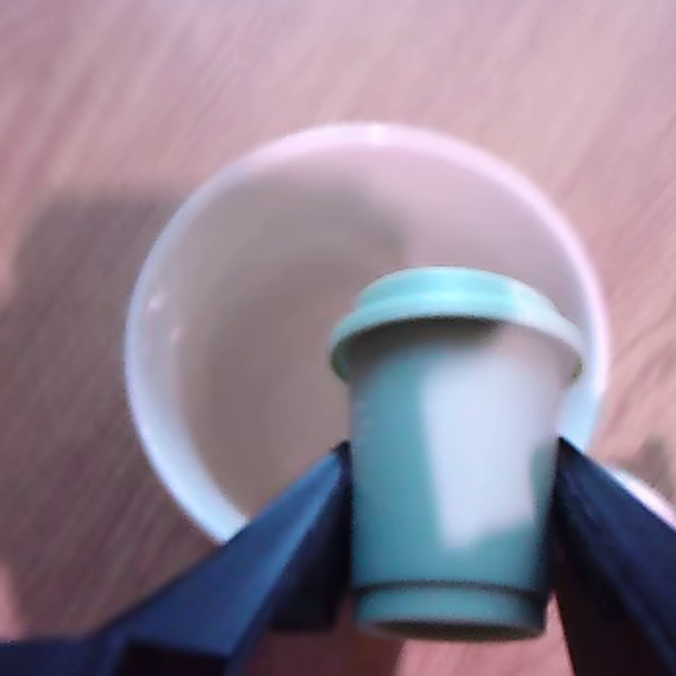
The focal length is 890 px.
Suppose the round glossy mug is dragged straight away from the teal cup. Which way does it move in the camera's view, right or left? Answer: left
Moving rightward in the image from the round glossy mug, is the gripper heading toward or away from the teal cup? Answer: toward
